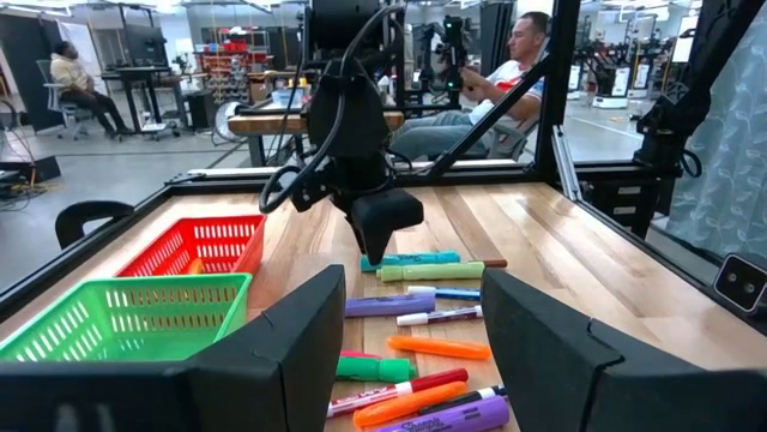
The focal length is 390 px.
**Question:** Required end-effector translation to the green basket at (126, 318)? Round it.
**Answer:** Left by 25 cm / down by 15 cm / forward by 21 cm

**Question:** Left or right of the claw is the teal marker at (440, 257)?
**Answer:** Right

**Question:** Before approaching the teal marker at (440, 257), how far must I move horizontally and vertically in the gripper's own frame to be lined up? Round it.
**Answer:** Right by 5 cm / down by 15 cm

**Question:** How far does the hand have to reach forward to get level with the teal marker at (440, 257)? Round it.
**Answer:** 33 cm

